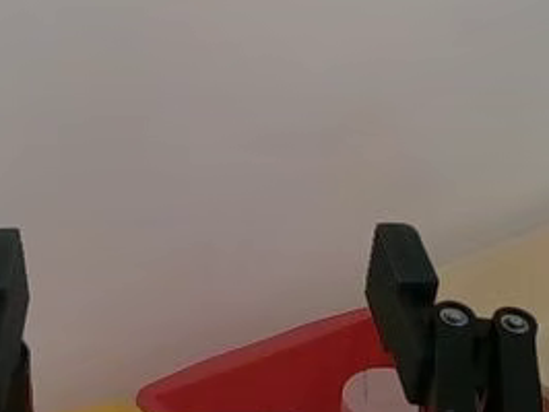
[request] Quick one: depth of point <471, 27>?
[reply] 618 millimeters.
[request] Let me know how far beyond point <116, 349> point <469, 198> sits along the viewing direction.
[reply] 169 millimeters.
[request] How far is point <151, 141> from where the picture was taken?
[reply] 479 millimeters.
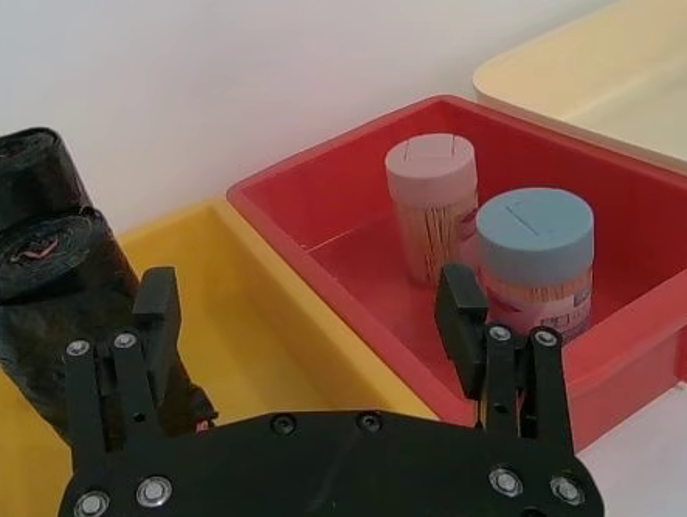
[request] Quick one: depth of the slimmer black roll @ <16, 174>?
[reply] 241 millimeters.
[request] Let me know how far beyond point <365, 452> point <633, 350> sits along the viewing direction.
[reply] 118 millimeters.
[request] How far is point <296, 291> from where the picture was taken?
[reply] 294 millimeters.
